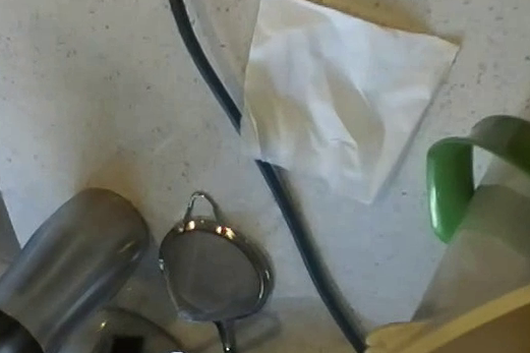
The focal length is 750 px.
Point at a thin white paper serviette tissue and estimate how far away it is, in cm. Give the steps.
Pixel: (345, 74)
Edge pixels: (246, 71), (417, 124)
Size in the image = √((417 - 246)² + (124 - 71)²) = 179 px
True size ≈ 11.7 cm
Distance = focal length × true size / size in the image = 750 × 11.7 / 179 = 49.0 cm
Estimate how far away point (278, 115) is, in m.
0.508
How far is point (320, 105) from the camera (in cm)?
49.1
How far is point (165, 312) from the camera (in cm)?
71.1
